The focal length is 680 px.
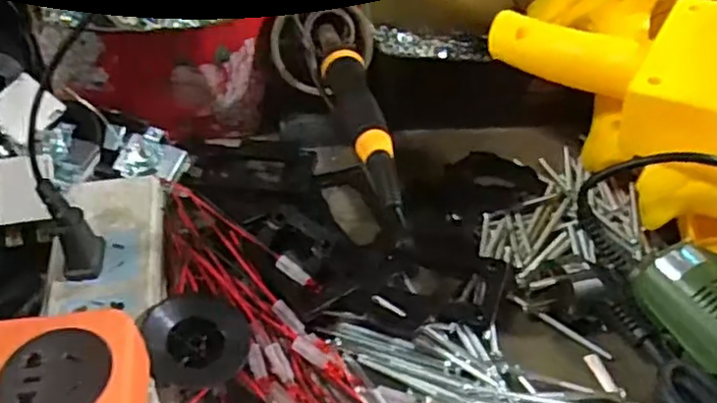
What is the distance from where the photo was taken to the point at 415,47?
0.531m

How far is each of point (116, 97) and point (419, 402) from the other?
26.5 centimetres

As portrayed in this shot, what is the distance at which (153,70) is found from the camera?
16.65 inches

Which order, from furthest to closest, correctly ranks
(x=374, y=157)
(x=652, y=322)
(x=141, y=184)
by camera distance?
1. (x=141, y=184)
2. (x=652, y=322)
3. (x=374, y=157)

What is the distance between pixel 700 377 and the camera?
0.301m

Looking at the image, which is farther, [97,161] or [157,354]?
[97,161]

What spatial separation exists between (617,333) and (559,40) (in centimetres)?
16.8

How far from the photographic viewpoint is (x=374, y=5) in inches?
21.04

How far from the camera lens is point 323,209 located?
40.2cm

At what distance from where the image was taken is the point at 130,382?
25.7 centimetres

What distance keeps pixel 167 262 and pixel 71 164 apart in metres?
0.088

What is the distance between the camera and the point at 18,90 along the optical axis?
0.397m

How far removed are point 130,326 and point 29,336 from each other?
3.8 centimetres

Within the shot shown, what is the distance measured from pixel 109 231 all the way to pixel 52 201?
48mm

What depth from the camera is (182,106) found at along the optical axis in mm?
439

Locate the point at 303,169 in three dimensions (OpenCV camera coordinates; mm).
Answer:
(-34, -20, 427)

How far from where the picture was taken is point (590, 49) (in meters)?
0.383

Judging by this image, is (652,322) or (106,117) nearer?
(652,322)

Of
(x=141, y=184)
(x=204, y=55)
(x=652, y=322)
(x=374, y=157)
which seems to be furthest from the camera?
(x=204, y=55)

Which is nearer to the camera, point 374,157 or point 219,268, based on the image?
point 374,157

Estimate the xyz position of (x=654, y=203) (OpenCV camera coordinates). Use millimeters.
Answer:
(160, 1, 366)

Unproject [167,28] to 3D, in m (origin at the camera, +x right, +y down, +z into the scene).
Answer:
(-0.117, -0.106, 0.415)

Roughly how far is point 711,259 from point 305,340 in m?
0.204
